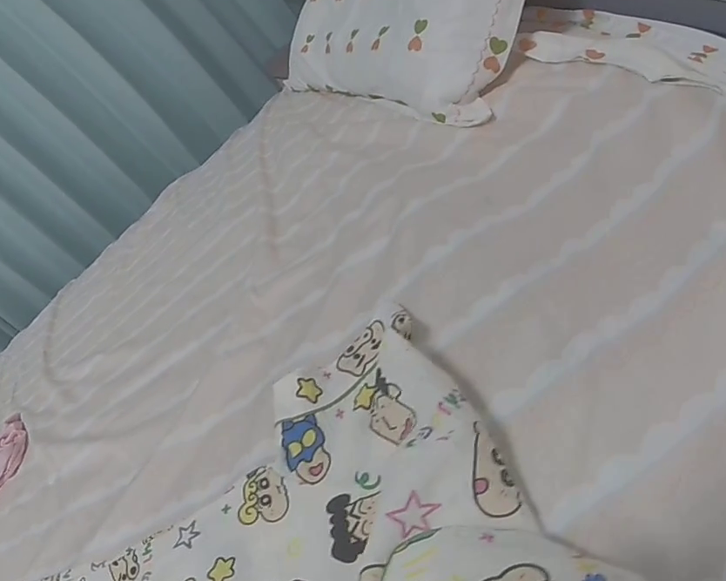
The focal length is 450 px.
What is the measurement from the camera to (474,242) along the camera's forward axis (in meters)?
0.411

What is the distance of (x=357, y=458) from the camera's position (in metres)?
0.302

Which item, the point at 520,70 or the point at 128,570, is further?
the point at 520,70

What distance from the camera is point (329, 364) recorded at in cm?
38.0

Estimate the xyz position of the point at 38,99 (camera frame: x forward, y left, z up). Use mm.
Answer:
(1120, 928, 647)

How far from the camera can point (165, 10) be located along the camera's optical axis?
121.7cm

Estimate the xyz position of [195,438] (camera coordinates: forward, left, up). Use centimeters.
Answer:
(38.9, 15.3, -13.9)

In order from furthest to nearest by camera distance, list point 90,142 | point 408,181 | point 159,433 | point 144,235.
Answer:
1. point 90,142
2. point 144,235
3. point 408,181
4. point 159,433

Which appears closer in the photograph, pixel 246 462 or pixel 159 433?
pixel 246 462

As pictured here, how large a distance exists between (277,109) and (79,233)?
2.774 feet

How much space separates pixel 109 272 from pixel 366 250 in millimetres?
772

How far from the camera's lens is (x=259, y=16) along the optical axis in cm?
137.3

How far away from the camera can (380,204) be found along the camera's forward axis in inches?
20.64

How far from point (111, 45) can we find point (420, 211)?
4.015 ft

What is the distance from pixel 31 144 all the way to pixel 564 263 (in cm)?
148.6

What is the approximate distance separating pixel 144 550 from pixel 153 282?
1.773 ft

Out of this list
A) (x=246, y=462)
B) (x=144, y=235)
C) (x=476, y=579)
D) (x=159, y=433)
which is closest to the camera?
(x=476, y=579)

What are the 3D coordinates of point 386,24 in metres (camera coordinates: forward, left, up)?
(0.669, -0.057, 0.394)

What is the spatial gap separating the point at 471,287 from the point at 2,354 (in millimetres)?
1402

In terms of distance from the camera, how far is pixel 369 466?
290 millimetres

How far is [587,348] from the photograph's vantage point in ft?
0.964

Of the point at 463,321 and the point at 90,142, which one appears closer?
the point at 463,321

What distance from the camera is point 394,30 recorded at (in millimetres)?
638
